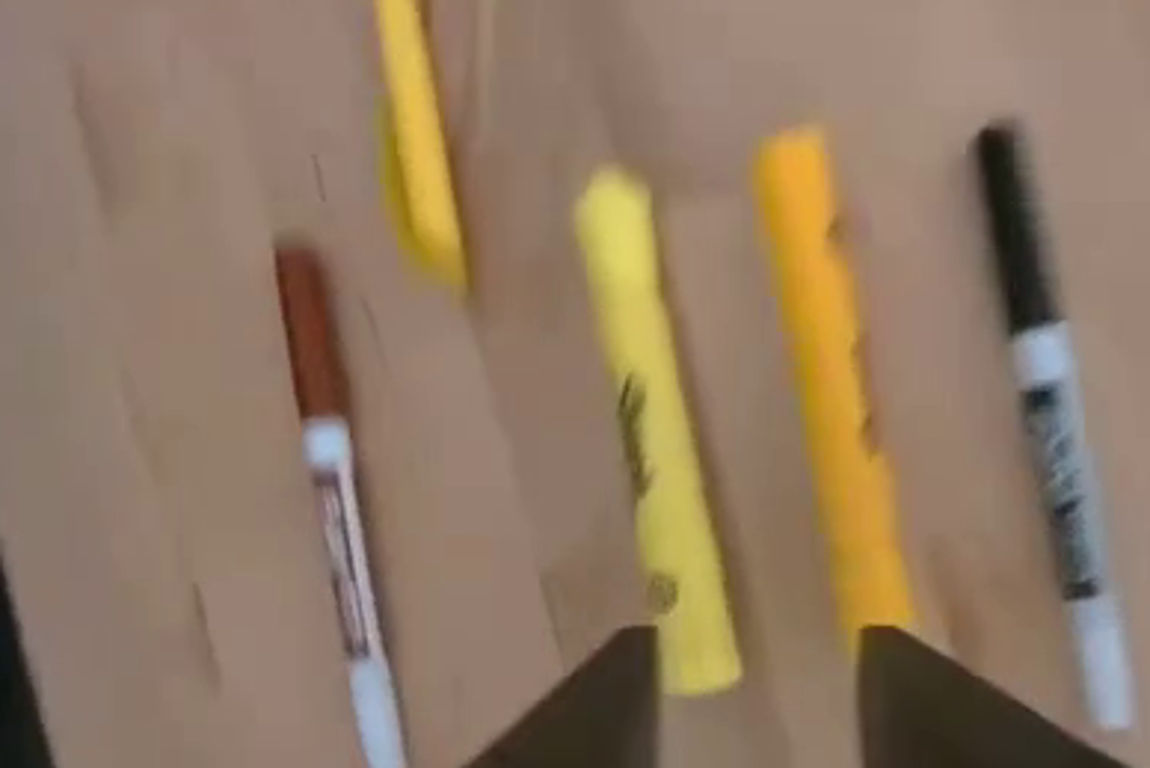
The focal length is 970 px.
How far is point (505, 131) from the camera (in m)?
0.237
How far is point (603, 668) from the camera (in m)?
0.091
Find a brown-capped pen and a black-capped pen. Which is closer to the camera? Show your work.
Brown-capped pen: at (336, 499), depth ~ 23.7 cm
Black-capped pen: at (1047, 410), depth ~ 21.2 cm
Comparison: 21.2 < 23.7
Closer: black-capped pen
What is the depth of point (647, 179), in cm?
23.2
